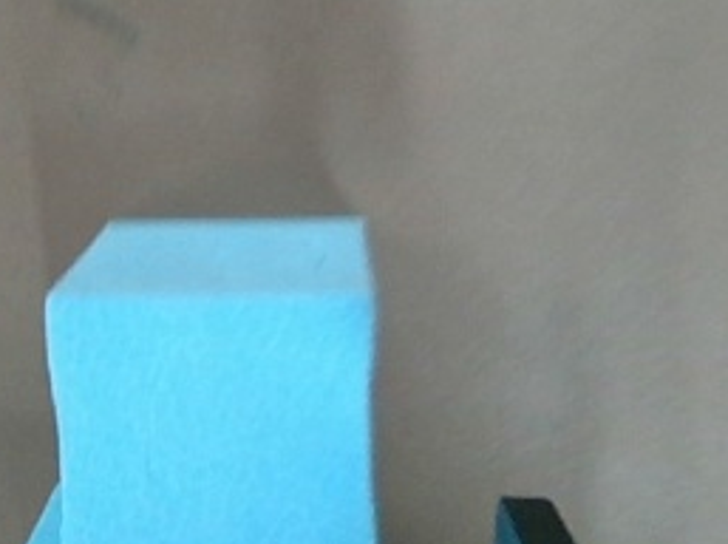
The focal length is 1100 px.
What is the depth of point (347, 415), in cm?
19.6
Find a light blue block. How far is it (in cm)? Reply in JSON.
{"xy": [211, 344], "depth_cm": 19.4}
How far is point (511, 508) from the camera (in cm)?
14.3
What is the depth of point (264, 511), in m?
0.199
